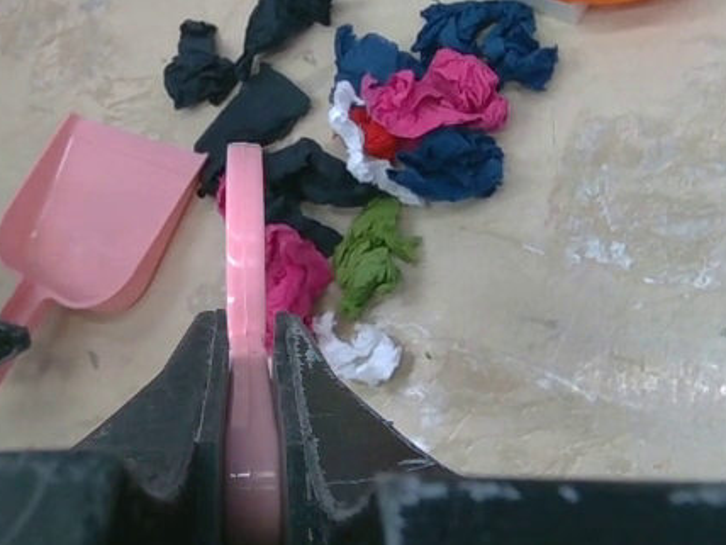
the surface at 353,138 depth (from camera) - 390 mm
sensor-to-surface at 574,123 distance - 385 mm
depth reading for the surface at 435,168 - 388 mm
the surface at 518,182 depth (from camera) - 388 mm
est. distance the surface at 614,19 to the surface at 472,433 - 221 mm
